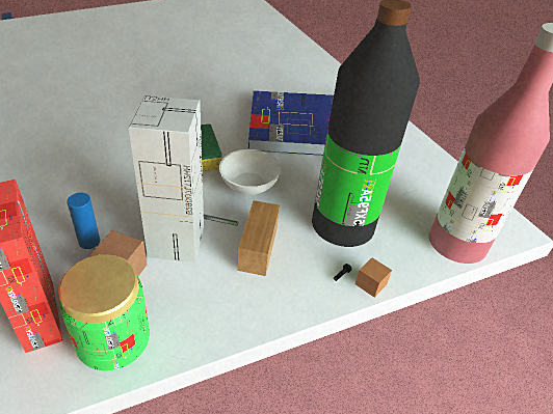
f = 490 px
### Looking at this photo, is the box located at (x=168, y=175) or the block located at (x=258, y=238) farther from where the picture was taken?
the block

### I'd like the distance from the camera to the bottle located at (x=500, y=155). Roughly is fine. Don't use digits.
five hundred sixty-one millimetres

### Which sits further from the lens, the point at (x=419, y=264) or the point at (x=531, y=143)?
the point at (x=419, y=264)

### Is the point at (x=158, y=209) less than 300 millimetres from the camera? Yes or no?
no

